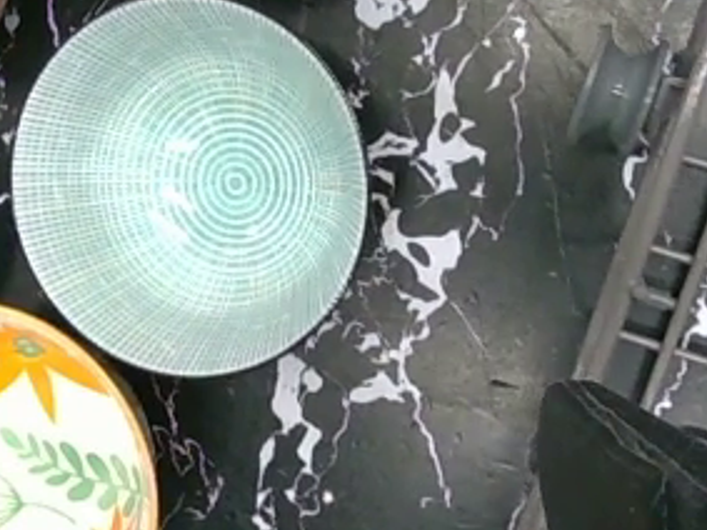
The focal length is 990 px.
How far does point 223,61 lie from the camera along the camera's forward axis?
0.300m

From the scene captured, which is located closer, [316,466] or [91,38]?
[91,38]

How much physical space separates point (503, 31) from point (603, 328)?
99mm

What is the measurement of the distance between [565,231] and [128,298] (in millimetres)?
141

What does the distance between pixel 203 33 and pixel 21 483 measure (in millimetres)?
189

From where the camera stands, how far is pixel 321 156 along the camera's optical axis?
304 mm

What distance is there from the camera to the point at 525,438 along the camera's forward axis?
333 mm

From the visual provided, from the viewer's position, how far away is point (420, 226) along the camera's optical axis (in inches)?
12.98

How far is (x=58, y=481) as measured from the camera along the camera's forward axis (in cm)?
36.5

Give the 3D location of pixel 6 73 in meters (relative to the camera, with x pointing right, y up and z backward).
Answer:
(-0.127, 0.070, -0.355)

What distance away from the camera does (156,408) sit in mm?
362

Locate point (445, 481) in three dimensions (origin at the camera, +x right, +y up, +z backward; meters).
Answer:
(0.032, -0.075, -0.341)

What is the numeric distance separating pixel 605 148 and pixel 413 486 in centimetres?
13.2

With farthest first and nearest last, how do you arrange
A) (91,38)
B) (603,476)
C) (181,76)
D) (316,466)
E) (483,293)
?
(316,466) → (483,293) → (181,76) → (91,38) → (603,476)

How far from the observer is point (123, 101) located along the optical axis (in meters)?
0.305

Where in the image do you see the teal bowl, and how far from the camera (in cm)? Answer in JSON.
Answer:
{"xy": [193, 183], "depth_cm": 32.3}

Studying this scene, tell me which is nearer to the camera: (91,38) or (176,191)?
(91,38)

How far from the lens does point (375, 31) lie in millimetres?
323
